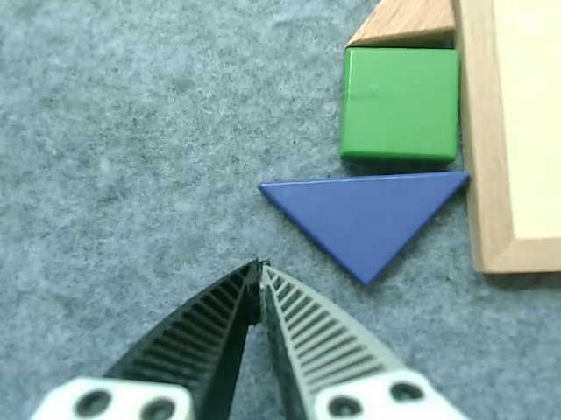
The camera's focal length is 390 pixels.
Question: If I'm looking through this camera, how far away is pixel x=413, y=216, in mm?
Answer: about 115 mm

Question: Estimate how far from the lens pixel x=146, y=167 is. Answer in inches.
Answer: about 5.2 in

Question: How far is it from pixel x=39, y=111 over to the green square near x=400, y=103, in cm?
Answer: about 11.9 cm

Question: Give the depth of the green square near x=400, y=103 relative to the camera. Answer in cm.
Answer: about 11.7 cm

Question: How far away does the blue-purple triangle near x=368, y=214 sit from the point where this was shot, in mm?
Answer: about 116 mm

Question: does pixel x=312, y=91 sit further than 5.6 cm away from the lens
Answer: yep

